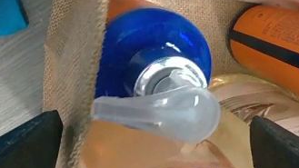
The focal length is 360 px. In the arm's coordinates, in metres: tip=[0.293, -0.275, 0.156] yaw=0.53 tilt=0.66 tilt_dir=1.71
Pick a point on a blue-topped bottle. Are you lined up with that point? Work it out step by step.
Blue-topped bottle: pixel (143, 46)
Where the gripper would land if lowered straight down: (105, 52)
Gap right in the image ≈ -0.004 m
Gap up in the image ≈ 0.030 m
Image right, in the arm's axes = (cos(yaw), sin(yaw)) = (cos(0.53), sin(0.53)) = (0.863, 0.506)
Image up, in the arm's axes = (-sin(yaw), cos(yaw)) = (-0.506, 0.863)
Move = gap right × image right + gap up × image up = -0.004 × (0.863, 0.506) + 0.030 × (-0.506, 0.863) = (-0.019, 0.024) m
Goal = tip + move = (0.293, -0.275) + (-0.019, 0.024) = (0.274, -0.251) m
Distance to move = √((-0.019)² + 0.024²) = 0.031 m
Lined up (within 0.02 m)? 0.031 ≥ 0.02, so no
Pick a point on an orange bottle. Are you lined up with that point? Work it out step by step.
Orange bottle: pixel (296, 46)
Where the gripper would land if lowered straight down: (105, 52)
Gap right in the image ≈ 0.107 m
Gap up in the image ≈ 0.017 m
Image right, in the arm's axes = (cos(yaw), sin(yaw)) = (cos(0.53), sin(0.53)) = (0.863, 0.506)
Image up, in the arm's axes = (-sin(yaw), cos(yaw)) = (-0.506, 0.863)
Move = gap right × image right + gap up × image up = 0.107 × (0.863, 0.506) + 0.017 × (-0.506, 0.863) = (0.084, 0.069) m
Goal = tip + move = (0.293, -0.275) + (0.084, 0.069) = (0.377, -0.206) m
Distance to move = √(0.084² + 0.069²) = 0.109 m
Lined up (within 0.02 m)? 0.109 ≥ 0.02, so no
